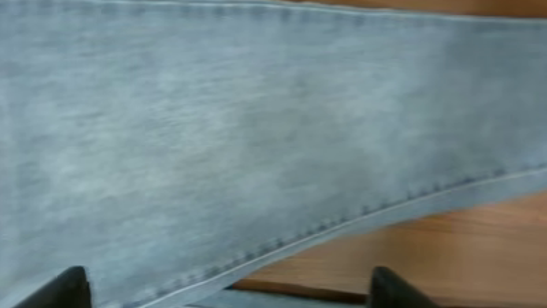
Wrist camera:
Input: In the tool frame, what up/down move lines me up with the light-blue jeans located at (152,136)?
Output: The up/down offset of the light-blue jeans located at (152,136) from the tool axis, in the end effector's frame, is 7 centimetres down.
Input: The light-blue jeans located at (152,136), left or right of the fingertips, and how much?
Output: The left-right offset of the light-blue jeans located at (152,136) with respect to the end effector is 6 centimetres to the left.
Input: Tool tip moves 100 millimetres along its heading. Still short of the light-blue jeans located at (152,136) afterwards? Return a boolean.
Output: True
